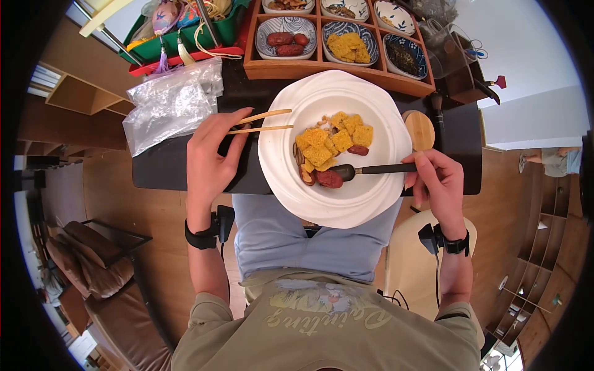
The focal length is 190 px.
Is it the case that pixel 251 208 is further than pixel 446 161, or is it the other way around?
pixel 251 208

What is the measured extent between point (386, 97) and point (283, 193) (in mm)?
203

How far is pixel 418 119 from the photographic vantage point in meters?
0.284

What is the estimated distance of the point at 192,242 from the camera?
25.8 cm

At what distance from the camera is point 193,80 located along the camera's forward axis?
219mm

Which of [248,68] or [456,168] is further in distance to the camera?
[248,68]

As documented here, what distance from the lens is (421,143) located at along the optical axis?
0.287m

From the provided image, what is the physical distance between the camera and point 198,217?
0.244 metres

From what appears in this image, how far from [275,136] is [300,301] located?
0.879 feet

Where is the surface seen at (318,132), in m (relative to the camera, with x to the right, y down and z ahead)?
(0.018, -0.066, 0.259)

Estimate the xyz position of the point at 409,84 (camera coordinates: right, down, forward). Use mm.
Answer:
(175, -161, 256)

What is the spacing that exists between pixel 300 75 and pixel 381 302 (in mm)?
435

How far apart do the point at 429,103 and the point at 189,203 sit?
474 millimetres

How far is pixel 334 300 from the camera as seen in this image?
282 millimetres

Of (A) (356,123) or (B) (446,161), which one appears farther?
(A) (356,123)

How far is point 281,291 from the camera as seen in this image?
1.024ft

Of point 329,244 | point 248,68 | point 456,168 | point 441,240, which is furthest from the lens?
point 329,244

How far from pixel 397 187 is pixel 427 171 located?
2.23 inches

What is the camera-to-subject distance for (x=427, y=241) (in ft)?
0.919

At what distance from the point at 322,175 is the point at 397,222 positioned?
51.7cm

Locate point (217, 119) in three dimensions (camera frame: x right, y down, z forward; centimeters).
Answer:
(-11.0, -7.5, 21.2)

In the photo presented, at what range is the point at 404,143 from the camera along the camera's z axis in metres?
0.256

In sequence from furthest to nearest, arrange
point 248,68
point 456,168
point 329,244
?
point 329,244, point 248,68, point 456,168
